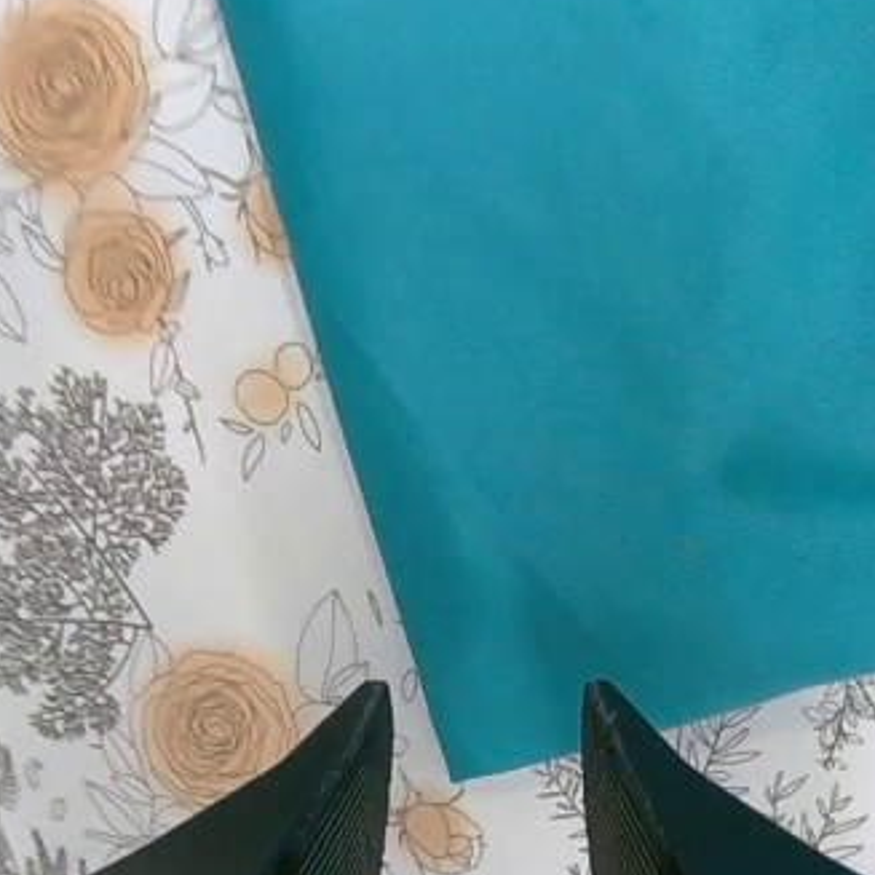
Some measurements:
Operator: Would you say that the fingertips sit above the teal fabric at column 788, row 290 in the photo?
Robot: no
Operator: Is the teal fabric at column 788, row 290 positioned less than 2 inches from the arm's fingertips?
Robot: no
